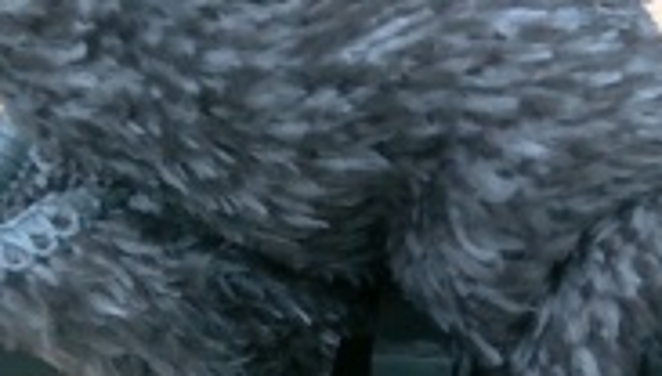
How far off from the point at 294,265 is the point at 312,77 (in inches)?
0.83

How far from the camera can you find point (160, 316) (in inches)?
3.22

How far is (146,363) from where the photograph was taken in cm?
8.3

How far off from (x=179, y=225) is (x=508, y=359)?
3.7 cm

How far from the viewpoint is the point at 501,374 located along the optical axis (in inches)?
3.01

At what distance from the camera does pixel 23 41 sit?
0.077 metres

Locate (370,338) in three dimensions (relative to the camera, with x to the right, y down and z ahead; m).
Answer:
(0.004, 0.016, 0.085)

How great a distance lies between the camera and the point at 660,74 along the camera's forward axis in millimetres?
73

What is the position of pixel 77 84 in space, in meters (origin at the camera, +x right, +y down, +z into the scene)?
(-0.023, -0.009, 0.078)

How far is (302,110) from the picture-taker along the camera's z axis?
0.074 meters

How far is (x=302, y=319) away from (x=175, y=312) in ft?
0.043

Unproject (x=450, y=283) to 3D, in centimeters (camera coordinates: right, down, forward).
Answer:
(1.2, 1.0, 7.7)

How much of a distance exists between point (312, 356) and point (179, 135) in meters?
0.028

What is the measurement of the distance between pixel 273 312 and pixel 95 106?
0.027m

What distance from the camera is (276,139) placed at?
0.244ft

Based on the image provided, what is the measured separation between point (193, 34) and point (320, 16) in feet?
0.038

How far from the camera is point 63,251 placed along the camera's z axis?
0.276ft

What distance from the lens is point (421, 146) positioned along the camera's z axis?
0.246ft
